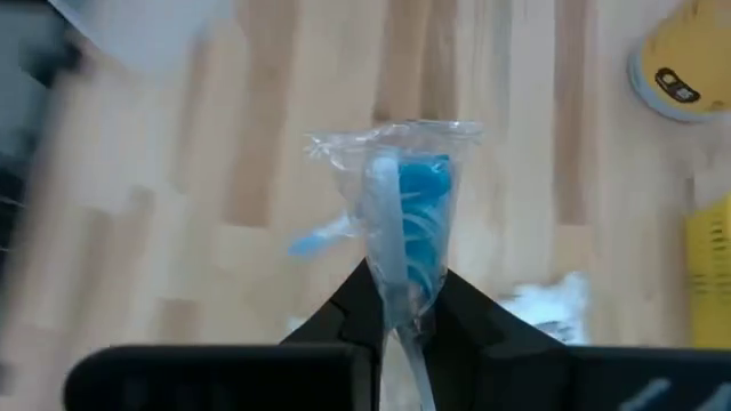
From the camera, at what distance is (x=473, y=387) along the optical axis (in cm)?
6.1

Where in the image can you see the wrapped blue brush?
(407,217)

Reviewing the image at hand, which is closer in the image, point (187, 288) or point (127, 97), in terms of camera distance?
point (187, 288)

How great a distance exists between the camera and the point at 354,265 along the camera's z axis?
33.7 centimetres

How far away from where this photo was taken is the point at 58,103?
1.218ft

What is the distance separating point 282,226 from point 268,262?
3.4cm

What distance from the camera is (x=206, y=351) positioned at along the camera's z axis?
3.5 cm

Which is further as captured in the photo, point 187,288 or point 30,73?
point 30,73

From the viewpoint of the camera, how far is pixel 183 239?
344 mm

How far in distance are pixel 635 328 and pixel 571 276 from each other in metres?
0.068

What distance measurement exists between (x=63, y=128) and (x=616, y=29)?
1.864 feet

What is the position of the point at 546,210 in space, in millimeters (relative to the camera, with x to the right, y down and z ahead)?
(168, 3, 343)

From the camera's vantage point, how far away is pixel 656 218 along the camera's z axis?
1.115 feet

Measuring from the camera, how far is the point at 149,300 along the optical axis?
33.4cm

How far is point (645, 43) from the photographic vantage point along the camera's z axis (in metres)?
0.352

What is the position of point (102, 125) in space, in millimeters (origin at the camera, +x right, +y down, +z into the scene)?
(-262, -82, 366)

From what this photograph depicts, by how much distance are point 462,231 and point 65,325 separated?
0.369 meters
